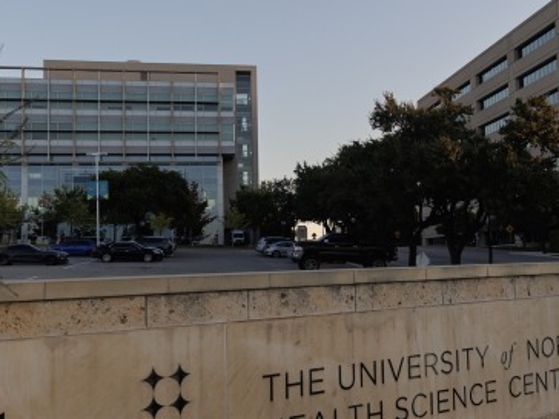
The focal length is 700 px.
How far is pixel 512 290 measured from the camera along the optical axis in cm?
762

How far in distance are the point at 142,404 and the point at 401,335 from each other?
259 cm

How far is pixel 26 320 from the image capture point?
5.09 meters

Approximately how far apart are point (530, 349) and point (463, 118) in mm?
31514

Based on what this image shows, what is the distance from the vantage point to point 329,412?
6291 mm

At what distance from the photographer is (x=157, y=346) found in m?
5.54

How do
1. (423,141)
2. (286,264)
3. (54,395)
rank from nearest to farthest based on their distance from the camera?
(54,395), (423,141), (286,264)

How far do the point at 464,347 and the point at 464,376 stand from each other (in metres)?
0.30

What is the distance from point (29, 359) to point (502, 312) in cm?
480

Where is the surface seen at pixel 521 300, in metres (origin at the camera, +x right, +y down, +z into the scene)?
(2.73, 1.03, 7.68)

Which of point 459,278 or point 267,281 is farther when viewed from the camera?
point 459,278

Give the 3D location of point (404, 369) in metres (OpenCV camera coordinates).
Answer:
(1.22, 1.56, 6.77)

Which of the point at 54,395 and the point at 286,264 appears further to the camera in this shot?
the point at 286,264

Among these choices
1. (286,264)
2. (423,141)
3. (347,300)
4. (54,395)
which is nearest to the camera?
(54,395)

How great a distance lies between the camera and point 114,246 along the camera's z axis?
5106cm

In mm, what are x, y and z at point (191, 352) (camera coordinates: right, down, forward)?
(-674, 1119, 5664)

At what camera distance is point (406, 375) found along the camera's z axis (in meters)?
6.77

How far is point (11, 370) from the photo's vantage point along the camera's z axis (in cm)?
502

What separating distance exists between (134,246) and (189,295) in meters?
45.7

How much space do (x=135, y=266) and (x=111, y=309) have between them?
4091cm

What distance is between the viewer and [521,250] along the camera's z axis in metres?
71.1

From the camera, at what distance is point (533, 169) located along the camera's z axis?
31.9 meters

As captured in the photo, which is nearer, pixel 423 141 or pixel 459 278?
pixel 459 278
